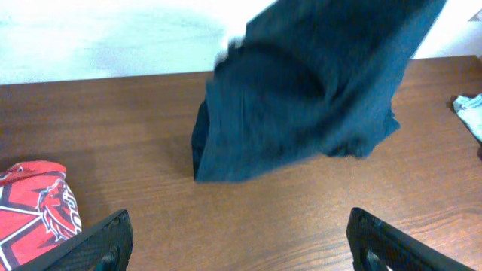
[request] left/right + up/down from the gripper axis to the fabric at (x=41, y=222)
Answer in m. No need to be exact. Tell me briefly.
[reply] The gripper should go 0.23 meters left and 0.14 meters down.
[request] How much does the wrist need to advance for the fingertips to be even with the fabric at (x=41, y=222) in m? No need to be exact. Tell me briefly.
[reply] Roughly 0.14 meters.
